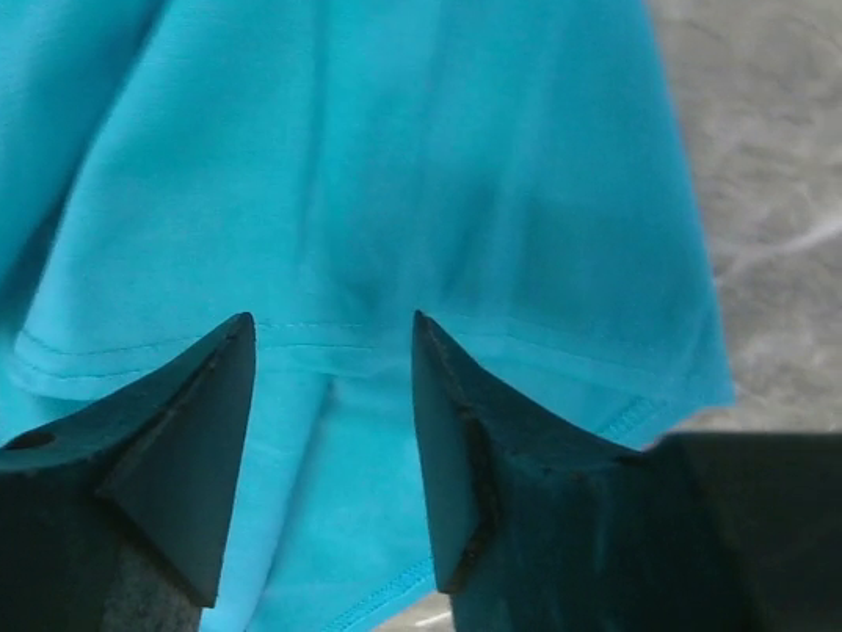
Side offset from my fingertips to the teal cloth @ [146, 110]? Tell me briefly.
For the teal cloth: 1.8 in left.
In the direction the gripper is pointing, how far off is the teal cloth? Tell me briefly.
Estimated 1.7 in.
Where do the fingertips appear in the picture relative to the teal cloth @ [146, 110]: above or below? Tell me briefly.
The fingertips appear below the teal cloth @ [146, 110] in the picture.
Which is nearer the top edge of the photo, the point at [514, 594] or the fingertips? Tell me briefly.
The fingertips are closer to the top edge than the point at [514, 594].
